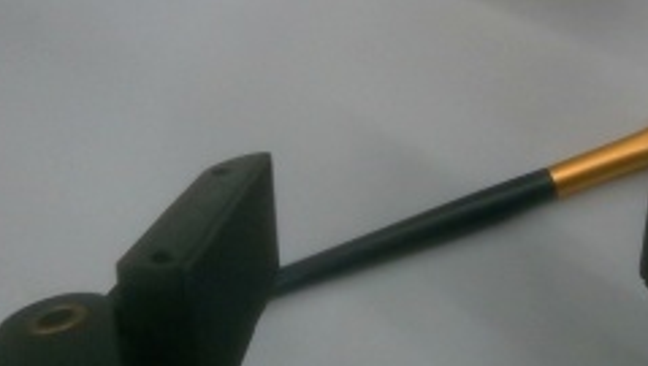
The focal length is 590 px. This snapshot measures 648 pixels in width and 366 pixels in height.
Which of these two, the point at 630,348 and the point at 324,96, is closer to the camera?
the point at 630,348

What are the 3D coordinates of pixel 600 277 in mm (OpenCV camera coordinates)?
(64, 22, 131)

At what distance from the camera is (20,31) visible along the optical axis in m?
0.207

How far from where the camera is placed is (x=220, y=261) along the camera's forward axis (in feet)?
0.259

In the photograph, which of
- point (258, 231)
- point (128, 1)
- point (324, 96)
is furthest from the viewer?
point (128, 1)

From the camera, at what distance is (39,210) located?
0.178m

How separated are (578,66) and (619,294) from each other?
6.1 centimetres

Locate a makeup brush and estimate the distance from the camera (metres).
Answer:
[470,204], 0.139 metres

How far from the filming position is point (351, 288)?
14.6cm

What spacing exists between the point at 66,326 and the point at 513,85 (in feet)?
0.403

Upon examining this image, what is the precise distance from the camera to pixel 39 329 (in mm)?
69

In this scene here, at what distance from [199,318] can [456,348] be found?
0.261 ft

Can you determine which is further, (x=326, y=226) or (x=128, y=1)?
(x=128, y=1)

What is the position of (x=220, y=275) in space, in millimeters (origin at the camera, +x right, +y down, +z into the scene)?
(-13, 12, 79)

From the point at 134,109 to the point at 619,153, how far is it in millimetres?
136

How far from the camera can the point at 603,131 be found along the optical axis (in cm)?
14.2

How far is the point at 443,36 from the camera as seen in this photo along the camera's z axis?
0.540 ft

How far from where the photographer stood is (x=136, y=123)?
0.594ft
